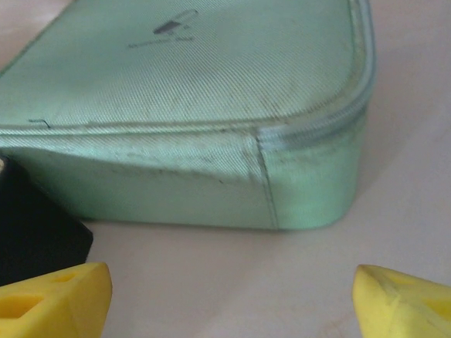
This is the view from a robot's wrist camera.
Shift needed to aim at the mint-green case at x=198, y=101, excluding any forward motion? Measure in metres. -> 0.016 m to the left, then 0.036 m up
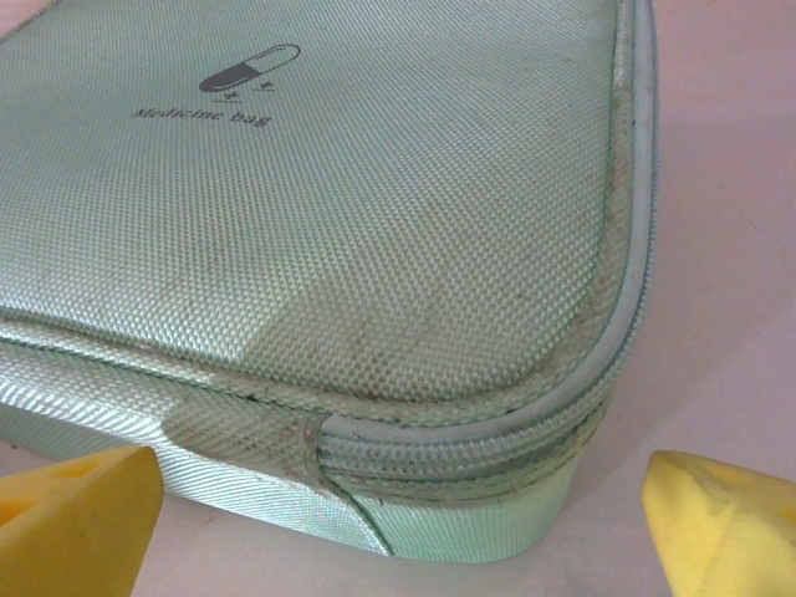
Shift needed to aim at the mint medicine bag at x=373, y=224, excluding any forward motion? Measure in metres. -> 0.006 m to the left, then 0.039 m up
